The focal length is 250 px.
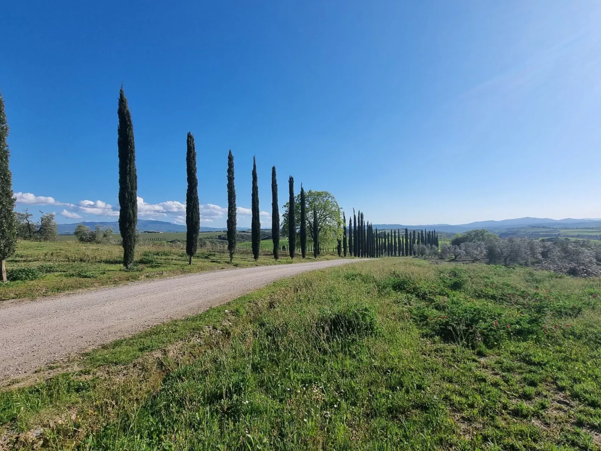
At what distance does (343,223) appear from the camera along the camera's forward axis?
5300 centimetres

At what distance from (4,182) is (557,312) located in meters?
24.4

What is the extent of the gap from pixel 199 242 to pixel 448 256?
49.1 m

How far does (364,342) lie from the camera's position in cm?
572

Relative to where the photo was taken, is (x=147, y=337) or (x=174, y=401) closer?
(x=174, y=401)

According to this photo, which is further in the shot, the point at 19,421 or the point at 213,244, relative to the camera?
the point at 213,244

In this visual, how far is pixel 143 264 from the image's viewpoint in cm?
1945

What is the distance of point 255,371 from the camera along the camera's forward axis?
4.89m

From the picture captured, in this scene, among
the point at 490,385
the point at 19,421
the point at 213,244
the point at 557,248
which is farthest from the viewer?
the point at 213,244

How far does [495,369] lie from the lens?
4792 millimetres

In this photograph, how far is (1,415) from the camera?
3.47 m

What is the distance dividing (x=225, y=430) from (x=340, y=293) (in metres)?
7.16

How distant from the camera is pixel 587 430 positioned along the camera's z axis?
3295 mm

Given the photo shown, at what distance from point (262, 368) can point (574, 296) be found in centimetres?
1277

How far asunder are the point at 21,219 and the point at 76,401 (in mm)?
56112

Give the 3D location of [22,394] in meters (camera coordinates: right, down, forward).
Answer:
(-4.34, 2.64, 3.92)

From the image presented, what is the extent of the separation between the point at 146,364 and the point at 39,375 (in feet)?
5.60

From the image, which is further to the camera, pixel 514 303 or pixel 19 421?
pixel 514 303

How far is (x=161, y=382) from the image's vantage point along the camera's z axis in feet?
14.8

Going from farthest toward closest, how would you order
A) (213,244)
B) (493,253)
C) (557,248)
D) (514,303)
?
1. (213,244)
2. (493,253)
3. (557,248)
4. (514,303)

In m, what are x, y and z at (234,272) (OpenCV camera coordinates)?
(-4.74, 3.42, 18.26)

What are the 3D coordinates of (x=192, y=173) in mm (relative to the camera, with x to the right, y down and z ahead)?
(-10371, -4989, 24349)

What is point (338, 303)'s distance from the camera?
326 inches
